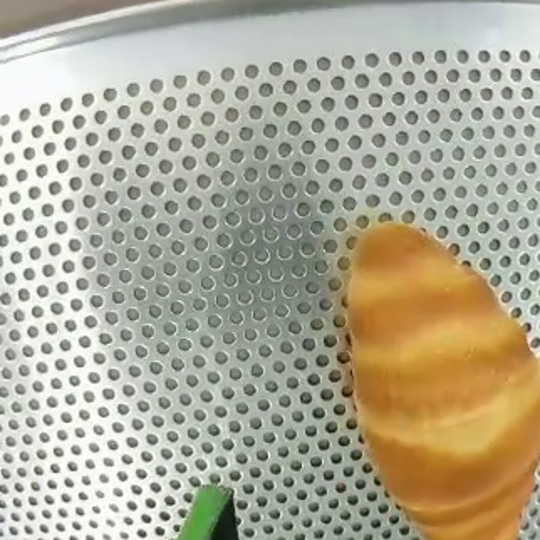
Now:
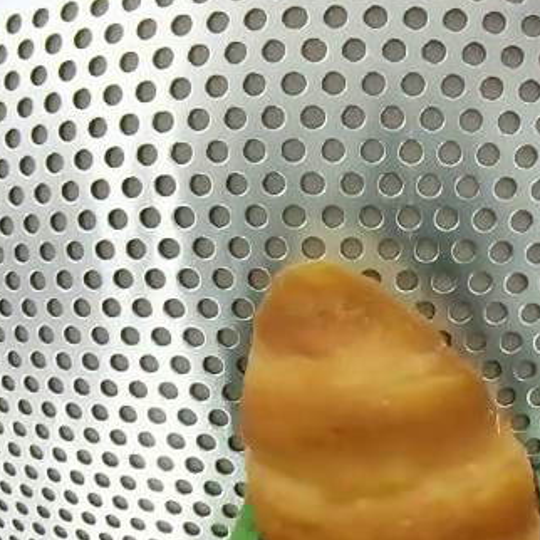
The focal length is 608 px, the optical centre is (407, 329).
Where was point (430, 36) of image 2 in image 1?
[420, 92]
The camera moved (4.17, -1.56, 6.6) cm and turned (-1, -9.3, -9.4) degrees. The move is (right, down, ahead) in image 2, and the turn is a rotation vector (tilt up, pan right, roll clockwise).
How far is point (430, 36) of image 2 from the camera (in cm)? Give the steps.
In image 1: (420, 92)
Lens distortion: too large to triangulate
Depth: about 11.3 cm
